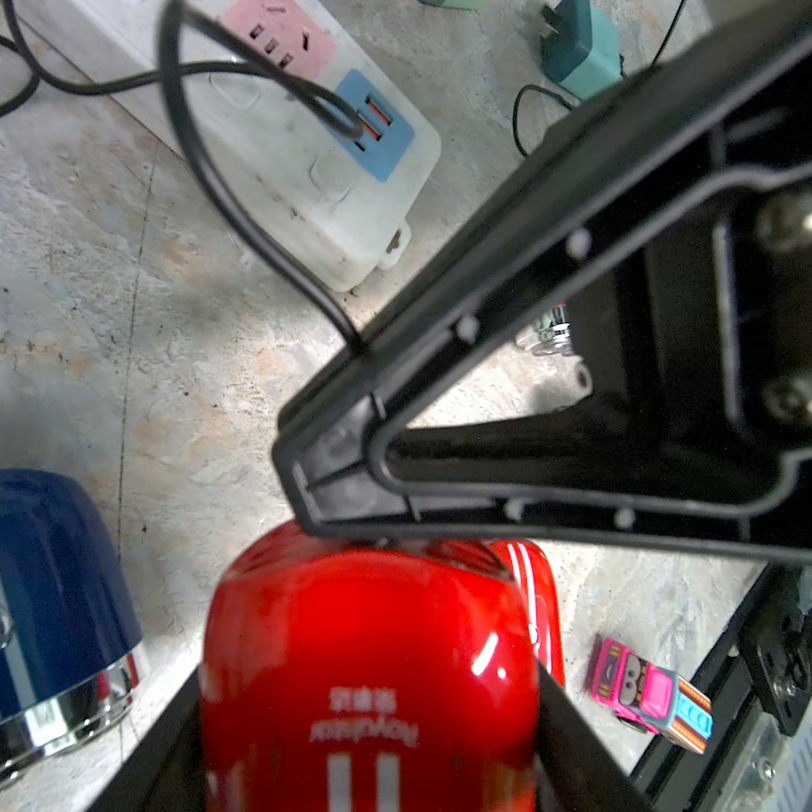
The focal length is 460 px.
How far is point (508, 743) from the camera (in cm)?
7.1
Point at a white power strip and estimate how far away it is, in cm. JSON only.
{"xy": [326, 212], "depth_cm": 16.7}
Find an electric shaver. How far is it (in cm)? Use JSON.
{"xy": [367, 668], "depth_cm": 6.9}
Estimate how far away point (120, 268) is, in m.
0.157
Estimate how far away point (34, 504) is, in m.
0.117
